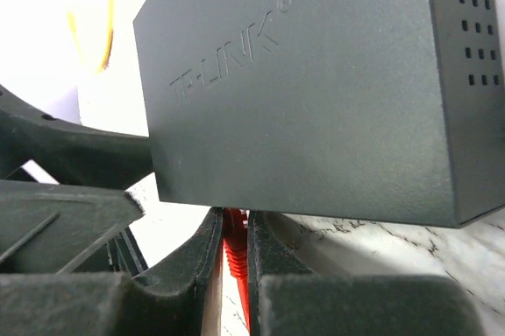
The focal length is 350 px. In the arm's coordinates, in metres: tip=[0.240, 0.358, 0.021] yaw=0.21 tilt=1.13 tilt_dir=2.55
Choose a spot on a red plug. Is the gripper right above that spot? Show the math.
Red plug: pixel (235, 232)
Spot straight below the gripper: (239, 216)
Gap right in the picture: about 0.004 m
Gap up in the picture: about -0.006 m
Picture right, in the arm's axes = (cos(yaw), sin(yaw)) = (cos(0.21), sin(0.21)) = (0.978, 0.208)
Picture up, in the arm's axes = (-sin(yaw), cos(yaw)) = (-0.208, 0.978)
Move = gap right * picture right + gap up * picture up = 0.004 * (0.978, 0.208) + (-0.006) * (-0.208, 0.978) = (0.005, -0.005) m
New position = tip + move = (0.240, 0.358) + (0.005, -0.005) = (0.245, 0.353) m
Distance to move = sqrt(0.005^2 + (-0.005)^2) = 0.007 m
Lined up (within 0.02 m)? 0.007 < 0.02, so yes
